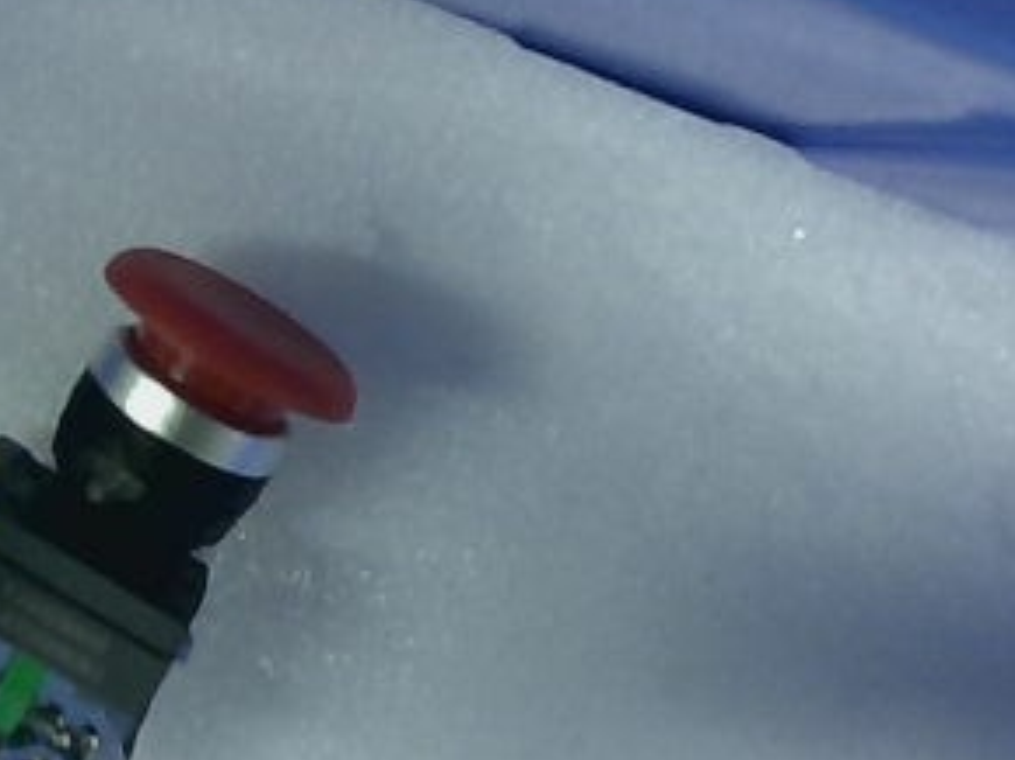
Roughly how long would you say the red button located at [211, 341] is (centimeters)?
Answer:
It comes to about 3.5 centimeters.
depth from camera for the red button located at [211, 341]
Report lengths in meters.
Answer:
Depth: 0.205 meters.
